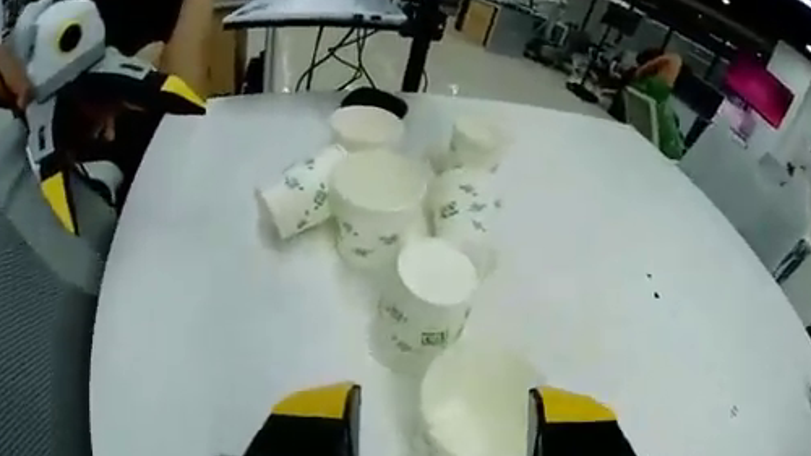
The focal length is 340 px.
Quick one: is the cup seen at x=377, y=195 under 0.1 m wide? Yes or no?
Yes
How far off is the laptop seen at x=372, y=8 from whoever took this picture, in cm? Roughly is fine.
~44 cm
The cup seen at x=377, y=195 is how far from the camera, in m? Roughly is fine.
~0.25 m
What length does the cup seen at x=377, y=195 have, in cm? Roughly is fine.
~10 cm
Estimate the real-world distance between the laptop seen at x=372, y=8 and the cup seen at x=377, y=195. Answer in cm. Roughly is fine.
~36 cm
